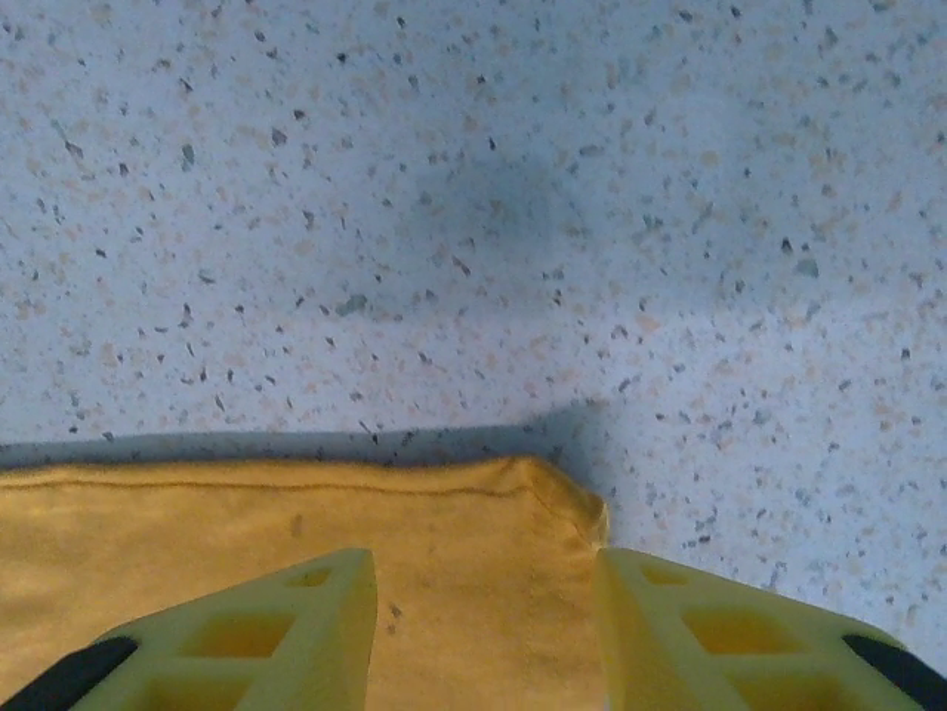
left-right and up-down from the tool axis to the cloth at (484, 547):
Right: 0.1 cm, then down: 3.1 cm.
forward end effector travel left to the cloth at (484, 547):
3.9 cm.
